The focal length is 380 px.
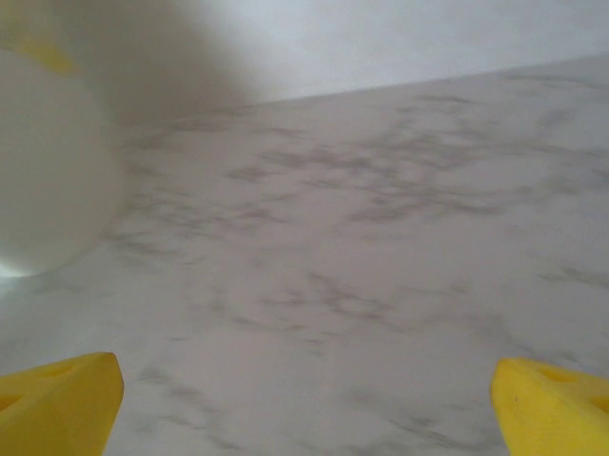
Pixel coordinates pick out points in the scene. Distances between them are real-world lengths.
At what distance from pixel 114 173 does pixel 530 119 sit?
534mm

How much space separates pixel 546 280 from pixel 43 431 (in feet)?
1.171

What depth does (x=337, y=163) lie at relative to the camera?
47.5 centimetres

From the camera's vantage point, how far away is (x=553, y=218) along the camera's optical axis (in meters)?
0.354

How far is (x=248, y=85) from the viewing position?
590mm

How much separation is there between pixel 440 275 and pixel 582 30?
0.393 metres

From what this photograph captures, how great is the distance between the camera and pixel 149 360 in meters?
0.359

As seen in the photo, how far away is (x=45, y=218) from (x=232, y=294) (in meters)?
0.243

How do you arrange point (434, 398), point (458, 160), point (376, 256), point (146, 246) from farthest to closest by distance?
point (146, 246) → point (458, 160) → point (376, 256) → point (434, 398)

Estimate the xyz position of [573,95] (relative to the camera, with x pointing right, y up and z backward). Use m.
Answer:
(0.330, 0.166, -0.454)

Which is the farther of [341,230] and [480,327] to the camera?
[341,230]

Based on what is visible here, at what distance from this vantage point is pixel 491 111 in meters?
0.469

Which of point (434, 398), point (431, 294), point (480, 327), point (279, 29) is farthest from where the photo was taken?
point (279, 29)

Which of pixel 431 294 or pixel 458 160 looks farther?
pixel 458 160

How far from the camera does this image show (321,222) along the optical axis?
41.9cm

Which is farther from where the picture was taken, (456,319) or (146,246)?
(146,246)

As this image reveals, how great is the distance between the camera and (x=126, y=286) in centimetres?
42.8

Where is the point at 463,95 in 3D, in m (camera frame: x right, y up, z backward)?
(0.216, 0.183, -0.502)

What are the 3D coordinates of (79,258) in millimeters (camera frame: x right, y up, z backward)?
(-288, -36, -476)

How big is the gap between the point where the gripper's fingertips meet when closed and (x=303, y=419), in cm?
23.0

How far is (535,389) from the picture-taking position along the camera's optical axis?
0.077 meters

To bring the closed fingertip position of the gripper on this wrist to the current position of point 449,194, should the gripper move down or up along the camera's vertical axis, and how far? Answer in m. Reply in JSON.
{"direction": "up", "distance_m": 0.076}

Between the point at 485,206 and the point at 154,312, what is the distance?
1.184 ft

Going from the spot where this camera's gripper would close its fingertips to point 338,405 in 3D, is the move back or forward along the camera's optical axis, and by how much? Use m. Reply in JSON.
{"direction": "forward", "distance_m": 0.201}

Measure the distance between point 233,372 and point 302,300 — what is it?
0.090 m

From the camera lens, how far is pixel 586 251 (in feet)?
1.069

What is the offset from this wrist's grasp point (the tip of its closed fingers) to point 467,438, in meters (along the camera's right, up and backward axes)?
(0.114, -0.109, -0.167)
